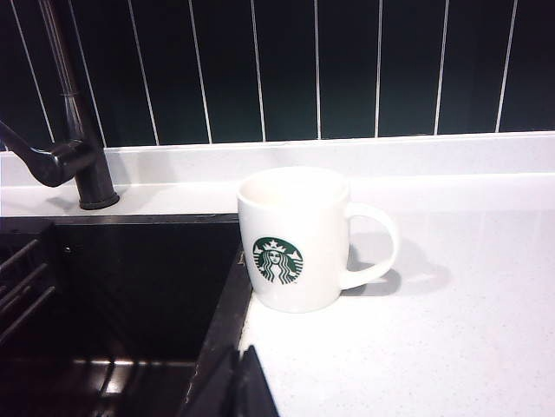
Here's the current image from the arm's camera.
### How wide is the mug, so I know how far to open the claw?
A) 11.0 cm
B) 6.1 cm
A

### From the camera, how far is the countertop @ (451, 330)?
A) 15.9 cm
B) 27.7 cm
B

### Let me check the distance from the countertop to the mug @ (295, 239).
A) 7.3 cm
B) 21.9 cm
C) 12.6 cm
C

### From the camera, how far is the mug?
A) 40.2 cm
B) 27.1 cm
B

